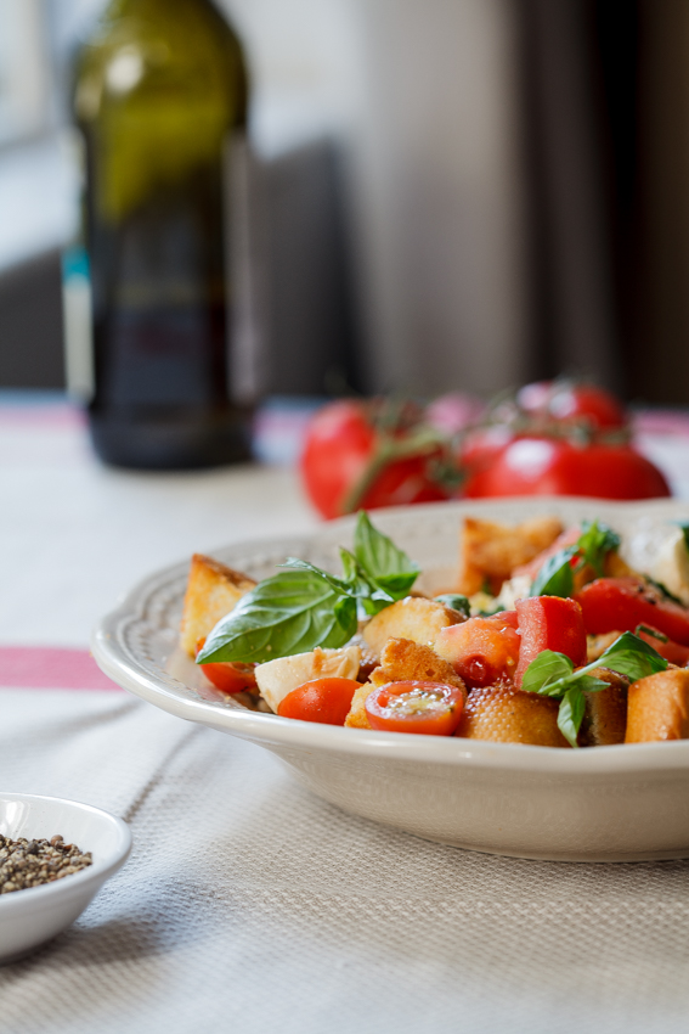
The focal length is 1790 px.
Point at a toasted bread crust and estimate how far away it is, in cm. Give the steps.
Position in the image: (510, 718)
Endpoints: (464, 711), (557, 724)
Size in the image = sqrt((557 - 464)**2 + (724 - 711)**2) = 94 px
Physical size ~ 2.6 cm
Distance = focal length * physical size / size in the image = 1790 * 2.6 / 94 = 49.5 cm
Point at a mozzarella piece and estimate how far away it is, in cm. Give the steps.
Position in the image: (304, 670)
Endpoints: (258, 685), (360, 655)
Size in the image = sqrt((360 - 258)**2 + (685 - 655)**2) = 106 px
Physical size ~ 3.2 cm
Distance = focal length * physical size / size in the image = 1790 * 3.2 / 106 = 54.0 cm
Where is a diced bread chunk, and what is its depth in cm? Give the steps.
Position in the image: (402, 672)
Endpoints: (345, 719), (438, 656)
Size in the image = sqrt((438 - 345)**2 + (719 - 656)**2) = 112 px
Physical size ~ 3.2 cm
Distance = focal length * physical size / size in the image = 1790 * 3.2 / 112 = 51.1 cm
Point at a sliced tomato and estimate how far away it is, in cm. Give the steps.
Position in the image: (416, 708)
Endpoints: (366, 707), (461, 708)
Size in the image = sqrt((461 - 366)**2 + (708 - 707)**2) = 95 px
Physical size ~ 2.6 cm
Distance = focal length * physical size / size in the image = 1790 * 2.6 / 95 = 49.0 cm
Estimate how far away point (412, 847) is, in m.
0.530
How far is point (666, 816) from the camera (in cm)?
48.7
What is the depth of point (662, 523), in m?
0.749
